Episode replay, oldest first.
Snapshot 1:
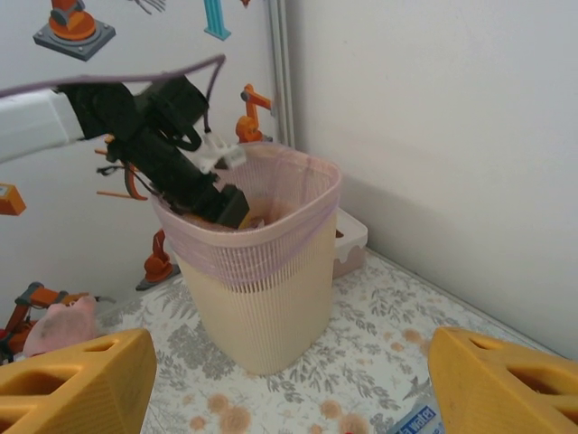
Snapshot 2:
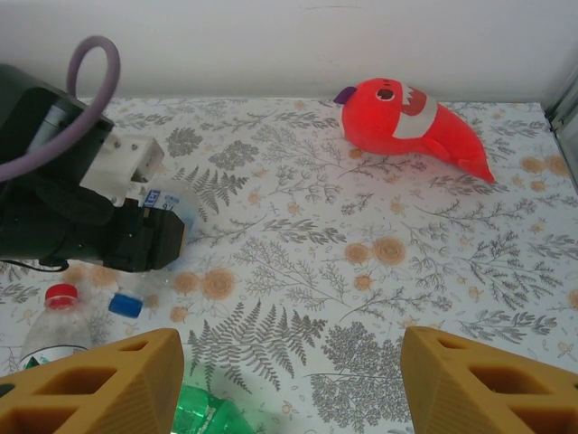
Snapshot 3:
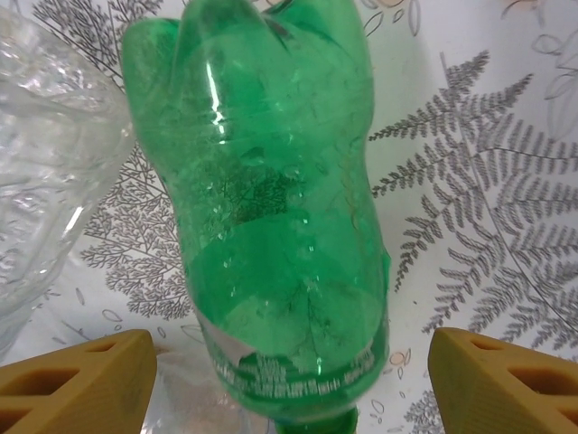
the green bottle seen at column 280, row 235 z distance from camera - 84mm.
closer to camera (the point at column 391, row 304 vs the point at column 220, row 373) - The point at column 220, row 373.
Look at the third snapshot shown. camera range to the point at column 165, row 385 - 170mm.
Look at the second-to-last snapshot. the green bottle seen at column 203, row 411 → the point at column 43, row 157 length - 245mm.
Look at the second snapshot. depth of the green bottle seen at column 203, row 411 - 315mm.
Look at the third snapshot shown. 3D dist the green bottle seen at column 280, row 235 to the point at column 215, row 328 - 32mm.
